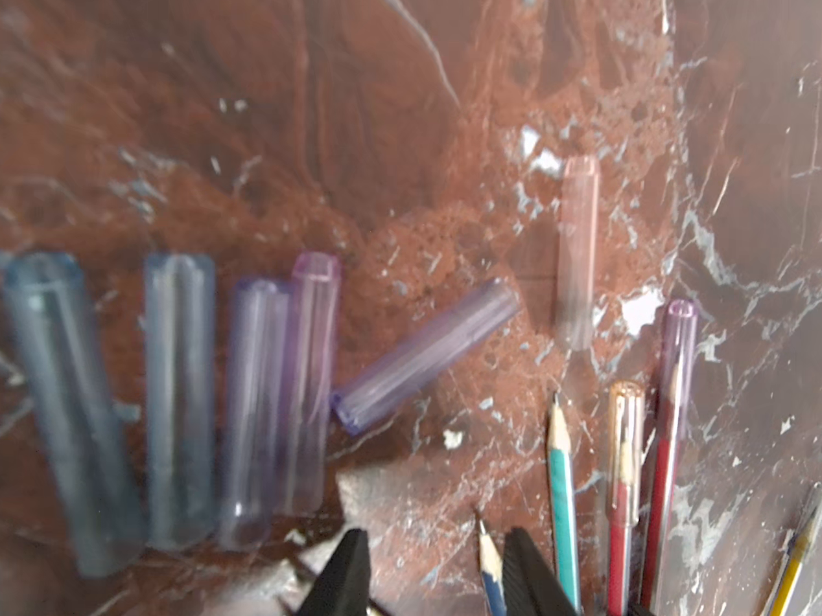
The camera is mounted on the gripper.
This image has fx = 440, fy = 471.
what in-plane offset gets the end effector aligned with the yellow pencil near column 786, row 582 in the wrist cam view 21.8cm right, then 17.7cm down
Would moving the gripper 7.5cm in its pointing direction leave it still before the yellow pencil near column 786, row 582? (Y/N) Y
